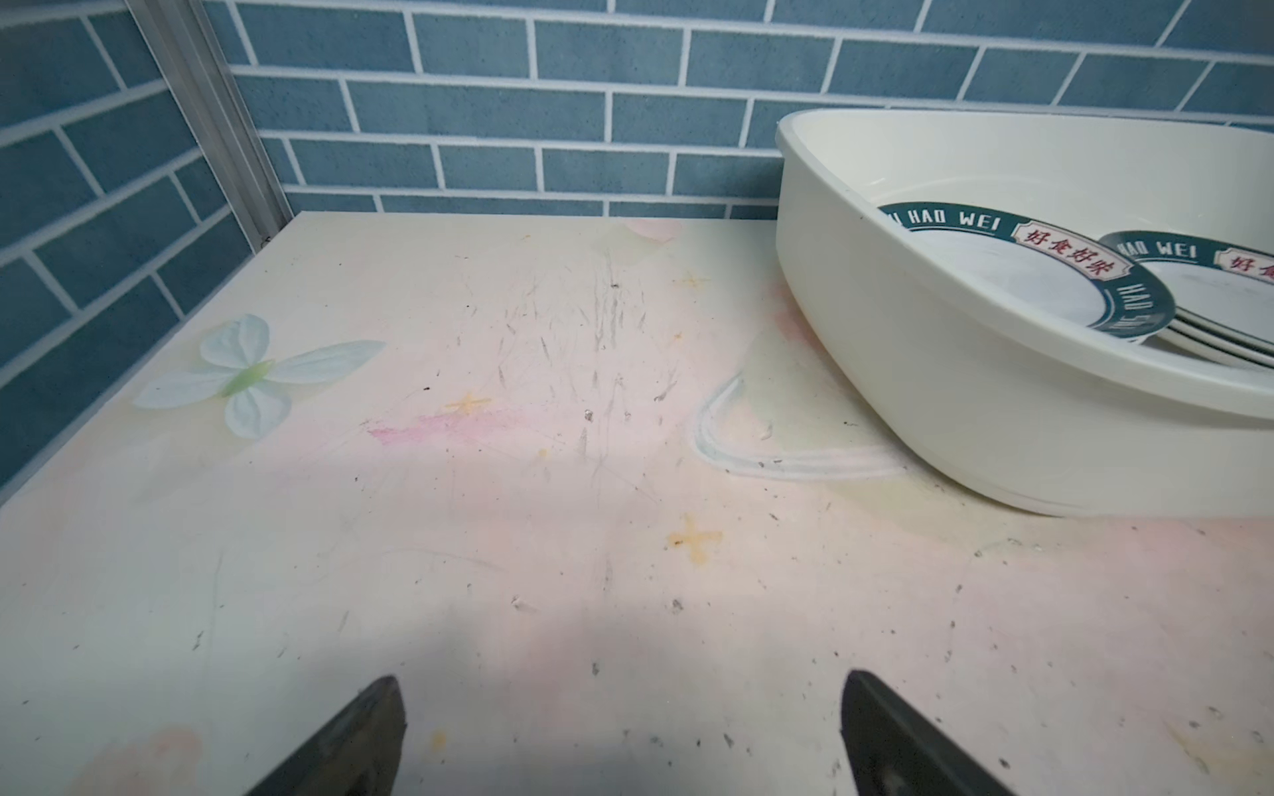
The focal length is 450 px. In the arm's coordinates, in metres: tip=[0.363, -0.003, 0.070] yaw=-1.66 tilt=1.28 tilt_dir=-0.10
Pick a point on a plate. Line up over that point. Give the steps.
Plate: pixel (1006, 250)
Spot straight below the gripper: (603, 771)
Gap right in the image ≈ 0.298 m
Gap up in the image ≈ 0.299 m
Image right, in the arm's axes = (cos(yaw), sin(yaw)) = (cos(-1.66), sin(-1.66)) = (-0.089, -0.996)
Image up, in the arm's axes = (-sin(yaw), cos(yaw)) = (0.996, -0.089)
Move = gap right * image right + gap up * image up = 0.298 * (-0.089, -0.996) + 0.299 * (0.996, -0.089) = (0.271, -0.323) m
Goal = tip + move = (0.363, -0.003) + (0.271, -0.323) = (0.634, -0.326) m
Distance to move = sqrt(0.271^2 + (-0.323)^2) = 0.422 m
Already lined up (within 0.02 m)? 0.422 >= 0.02, so no
